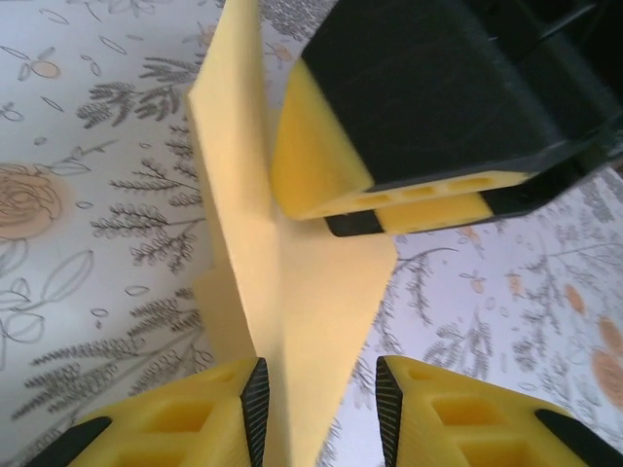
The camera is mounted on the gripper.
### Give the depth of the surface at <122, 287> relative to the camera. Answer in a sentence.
The camera is 127 mm from the surface at <122, 287>.

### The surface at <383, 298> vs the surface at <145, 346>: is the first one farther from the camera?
Yep.

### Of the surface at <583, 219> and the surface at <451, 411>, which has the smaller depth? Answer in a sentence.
The surface at <451, 411> is the nearer one.

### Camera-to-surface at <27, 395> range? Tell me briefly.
Roughly 102 mm.

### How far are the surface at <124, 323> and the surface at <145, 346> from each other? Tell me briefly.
About 10 mm apart.

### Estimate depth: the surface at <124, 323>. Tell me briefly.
Roughly 122 mm.

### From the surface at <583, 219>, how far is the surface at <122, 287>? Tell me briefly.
Around 393 mm.

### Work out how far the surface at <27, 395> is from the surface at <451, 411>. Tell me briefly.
About 109 mm apart.

